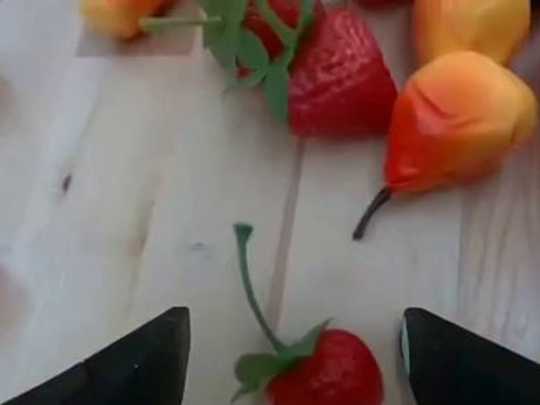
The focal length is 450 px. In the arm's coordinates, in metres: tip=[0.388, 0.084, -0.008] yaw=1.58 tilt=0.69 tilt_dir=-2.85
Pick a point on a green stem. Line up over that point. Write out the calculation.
Green stem: at (254, 288)
Where the gripper would land: (303, 329)
Offset right in the picture ≈ -0.013 m
Offset up in the picture ≈ 0.012 m
Picture right, in the arm's axes = (cos(yaw), sin(yaw)) = (cos(1.58), sin(1.58)) = (-0.009, 1.000)
Picture up, in the arm's axes = (-sin(yaw), cos(yaw)) = (-1.000, -0.009)
Move = offset right * picture right + offset up * picture up = -0.013 * (-0.009, 1.000) + 0.012 * (-1.000, -0.009) = (-0.012, -0.013) m
Goal = tip + move = (0.388, 0.084) + (-0.012, -0.013) = (0.376, 0.071) m
Distance to move = sqrt((-0.012)^2 + (-0.013)^2) = 0.018 m
Already lined up (within 0.02 m)? 0.018 < 0.02, so yes
